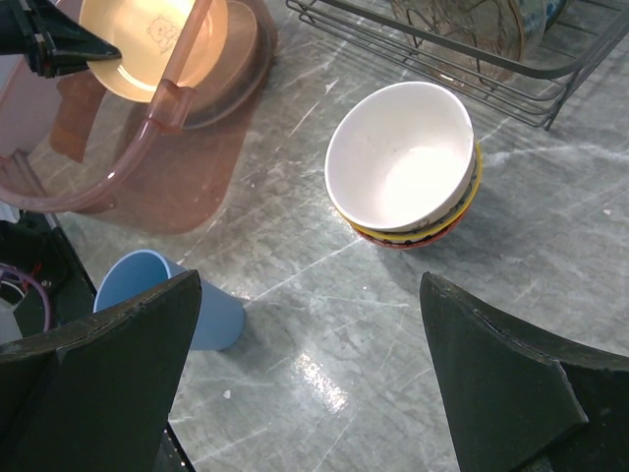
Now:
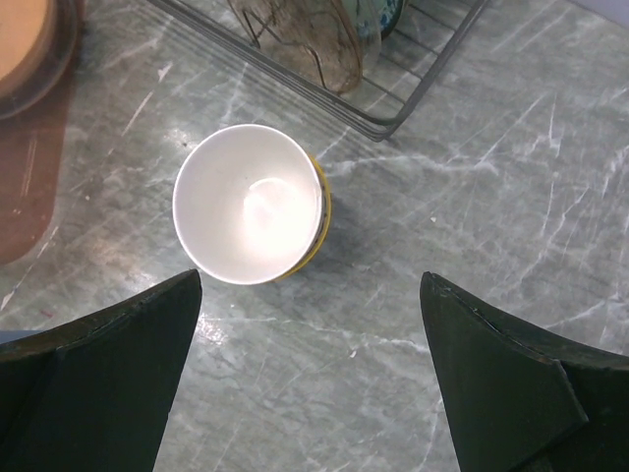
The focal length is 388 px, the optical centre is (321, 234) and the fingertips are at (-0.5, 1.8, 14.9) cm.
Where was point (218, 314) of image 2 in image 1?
[350, 294]
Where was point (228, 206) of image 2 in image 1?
[374, 177]
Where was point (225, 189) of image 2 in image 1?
[373, 160]
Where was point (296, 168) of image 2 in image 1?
[448, 130]
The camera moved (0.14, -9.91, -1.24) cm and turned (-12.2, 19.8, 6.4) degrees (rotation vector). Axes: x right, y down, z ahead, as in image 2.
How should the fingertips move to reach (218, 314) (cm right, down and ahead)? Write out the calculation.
In image 1: (350, 294)
Lens distortion: small
Corrected for the turn = (350, 294) rotated by (12.2, -19.8, -6.4) degrees = (215, 215)
Parallax in y = 215 - 314 = -99 px
Pixels from centre = 215 - 234 = -19 px
Depth = (focal length · move down - pixels from centre · move ahead) / parallax = (388 · (-9.91) - (-19) · (-1.24)) / (-99) = (-3845.08 - 23.56) / (-99) = -3868.64 / (-99) = 39.1 cm
Right of the camera = (x - centre x) · depth / focal length = (218 - 321) · 39.1 / 388 = -10.4 cm
Down from the camera = (y - centre y) · depth / focal length = (314 - 234) · 39.1 / 388 = 8.1 cm
From the fingertips = (right, down, depth) - fingertips = (-10.4, 8.1, 39.1) - (-0.5, 1.8, 14.9) = (-9.9, 6.3, 24.2) cm
Between the fingers? no
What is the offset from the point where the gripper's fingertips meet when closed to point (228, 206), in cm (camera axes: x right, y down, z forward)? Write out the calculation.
In image 1: (374, 177)
Lens distortion: small
Corrected for the turn = (374, 177) rotated by (12.2, -19.8, -6.4) degrees = (225, 88)
Parallax in y = 88 - 206 = -118 px
Pixels from centre = 88 - 234 = -146 px
Depth = (focal length · move down - pixels from centre · move ahead) / parallax = (388 · (-9.91) - (-146) · (-1.24)) / (-118) = (-3845.08 - 181.04) / (-118) = -4026.12 / (-118) = 34.1 cm
Right of the camera = (x - centre x) · depth / focal length = (228 - 321) · 34.1 / 388 = -8.2 cm
Down from the camera = (y - centre y) · depth / focal length = (206 - 234) · 34.1 / 388 = -2.5 cm
From the fingertips = (right, down, depth) - fingertips = (-8.2, -2.5, 34.1) - (-0.5, 1.8, 14.9) = (-7.7, -4.3, 19.2) cm
Between the fingers? no
